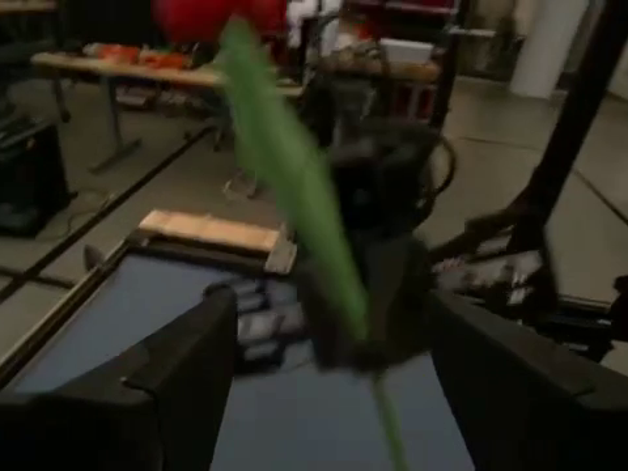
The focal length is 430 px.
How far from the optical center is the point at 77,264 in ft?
7.209

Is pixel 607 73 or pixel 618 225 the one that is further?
pixel 618 225

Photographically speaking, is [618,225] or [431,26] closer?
[618,225]

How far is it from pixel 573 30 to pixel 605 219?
3.156 metres

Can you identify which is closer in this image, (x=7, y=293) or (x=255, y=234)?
(x=255, y=234)

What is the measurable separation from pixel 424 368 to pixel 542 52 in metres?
5.891

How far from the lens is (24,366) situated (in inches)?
23.15

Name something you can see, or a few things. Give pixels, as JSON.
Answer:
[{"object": "tulip", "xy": [291, 170]}]

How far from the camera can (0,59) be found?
323.8 centimetres

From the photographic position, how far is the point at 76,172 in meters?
3.116

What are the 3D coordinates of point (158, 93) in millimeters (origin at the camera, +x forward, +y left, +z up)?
(4675, 1739, 1587)

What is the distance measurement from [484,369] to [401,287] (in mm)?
116

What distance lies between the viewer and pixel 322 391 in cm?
61.4

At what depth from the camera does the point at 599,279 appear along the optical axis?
8.282ft

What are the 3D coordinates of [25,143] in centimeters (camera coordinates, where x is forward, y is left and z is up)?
(218.6, 153.6, 49.1)

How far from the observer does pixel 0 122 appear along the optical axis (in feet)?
7.627

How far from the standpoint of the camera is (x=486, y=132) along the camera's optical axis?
191.00 inches

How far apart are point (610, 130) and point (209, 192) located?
5.163 metres
